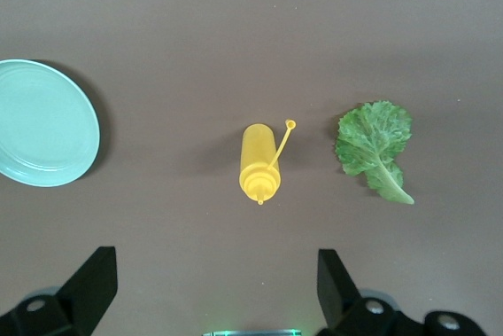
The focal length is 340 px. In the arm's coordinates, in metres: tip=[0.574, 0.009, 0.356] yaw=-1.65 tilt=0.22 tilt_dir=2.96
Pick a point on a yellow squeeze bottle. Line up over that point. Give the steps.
Yellow squeeze bottle: at (259, 178)
Where the gripper would land: (238, 92)
Error right in the image ≈ 0.026 m
Error up in the image ≈ -0.064 m
Image right, in the arm's axes = (cos(yaw), sin(yaw)) = (cos(-1.65), sin(-1.65)) = (-0.079, -0.997)
Image up, in the arm's axes = (-sin(yaw), cos(yaw)) = (0.997, -0.079)
Move = error right * image right + error up * image up = 0.026 * (-0.079, -0.997) + (-0.064) * (0.997, -0.079) = (-0.066, -0.021) m
Goal = tip + move = (0.574, 0.009) + (-0.066, -0.021) = (0.508, -0.012) m
Length of the move = sqrt((-0.066)^2 + (-0.021)^2) = 0.069 m
Already lined up (within 0.02 m)? 0.069 >= 0.02, so no
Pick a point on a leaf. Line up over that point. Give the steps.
Leaf: at (374, 136)
Where the gripper would land: (238, 92)
Error right in the image ≈ 0.198 m
Error up in the image ≈ -0.064 m
Image right, in the arm's axes = (cos(yaw), sin(yaw)) = (cos(-1.65), sin(-1.65)) = (-0.079, -0.997)
Image up, in the arm's axes = (-sin(yaw), cos(yaw)) = (0.997, -0.079)
Move = error right * image right + error up * image up = 0.198 * (-0.079, -0.997) + (-0.064) * (0.997, -0.079) = (-0.079, -0.192) m
Goal = tip + move = (0.574, 0.009) + (-0.079, -0.192) = (0.495, -0.183) m
Length of the move = sqrt((-0.079)^2 + (-0.192)^2) = 0.208 m
Already lined up (within 0.02 m)? 0.208 >= 0.02, so no
